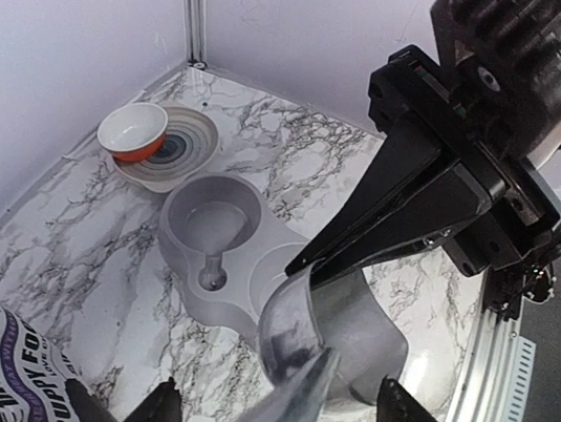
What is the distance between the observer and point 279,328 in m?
0.12

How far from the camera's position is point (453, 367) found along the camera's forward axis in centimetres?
40.1

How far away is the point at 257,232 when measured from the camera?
440 mm

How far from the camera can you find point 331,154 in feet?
2.00

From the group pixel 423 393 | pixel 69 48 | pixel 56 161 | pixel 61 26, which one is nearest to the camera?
pixel 423 393

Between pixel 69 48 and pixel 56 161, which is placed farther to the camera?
pixel 56 161

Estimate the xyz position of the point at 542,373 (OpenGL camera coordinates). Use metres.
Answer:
(0.398, -0.243, -0.395)

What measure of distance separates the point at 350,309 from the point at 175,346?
30.3cm

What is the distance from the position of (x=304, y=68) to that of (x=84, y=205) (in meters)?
0.50

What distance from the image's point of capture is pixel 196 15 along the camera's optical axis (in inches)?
27.58

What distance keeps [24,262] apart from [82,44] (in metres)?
0.37

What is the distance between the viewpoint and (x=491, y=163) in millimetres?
119

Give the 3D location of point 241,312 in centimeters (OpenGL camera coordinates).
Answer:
(-4.3, -11.3, -38.2)

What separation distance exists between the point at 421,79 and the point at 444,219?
5.7 centimetres

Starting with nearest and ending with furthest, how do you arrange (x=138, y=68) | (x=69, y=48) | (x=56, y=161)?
(x=69, y=48) → (x=56, y=161) → (x=138, y=68)

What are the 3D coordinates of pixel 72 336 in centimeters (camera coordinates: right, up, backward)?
(-26.6, -16.0, -38.0)

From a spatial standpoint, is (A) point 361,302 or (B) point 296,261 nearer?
(B) point 296,261

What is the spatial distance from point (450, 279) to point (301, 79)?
1.637 ft

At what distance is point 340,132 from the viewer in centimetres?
64.6

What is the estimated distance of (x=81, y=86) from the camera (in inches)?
21.37

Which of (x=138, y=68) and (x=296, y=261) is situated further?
(x=138, y=68)

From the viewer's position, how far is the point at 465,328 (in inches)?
17.16

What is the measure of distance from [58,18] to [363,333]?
59.5cm
